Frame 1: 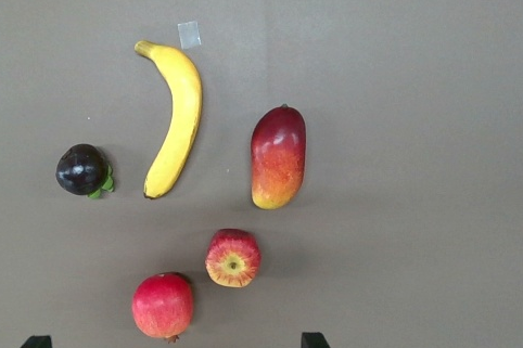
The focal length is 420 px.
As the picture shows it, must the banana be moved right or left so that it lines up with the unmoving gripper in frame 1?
right
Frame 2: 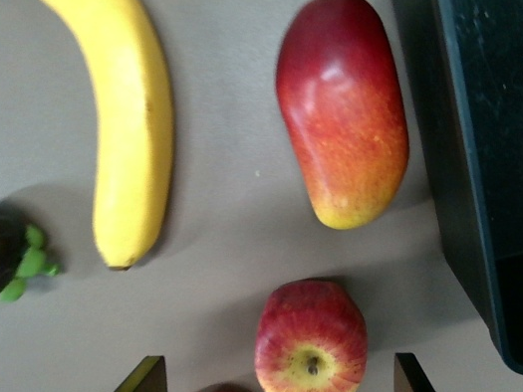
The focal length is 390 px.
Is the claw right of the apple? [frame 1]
No
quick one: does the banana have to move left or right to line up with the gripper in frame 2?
right
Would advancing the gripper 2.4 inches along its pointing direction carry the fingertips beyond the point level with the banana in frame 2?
Yes
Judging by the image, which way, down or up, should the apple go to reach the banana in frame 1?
up
